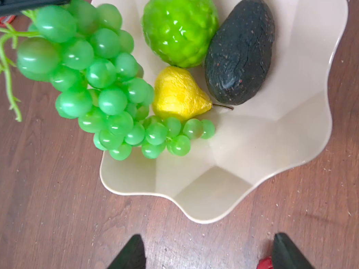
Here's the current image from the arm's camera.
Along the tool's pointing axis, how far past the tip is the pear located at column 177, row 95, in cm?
Approximately 13.8 cm.
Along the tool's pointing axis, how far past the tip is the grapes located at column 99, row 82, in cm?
Approximately 9.7 cm.
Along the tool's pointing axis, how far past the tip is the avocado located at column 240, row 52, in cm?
Approximately 13.0 cm.
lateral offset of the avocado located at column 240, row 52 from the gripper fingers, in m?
Right 0.028 m.
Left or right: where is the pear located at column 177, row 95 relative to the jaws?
Left.
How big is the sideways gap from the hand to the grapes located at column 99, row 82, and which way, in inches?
Left 3.0 in.
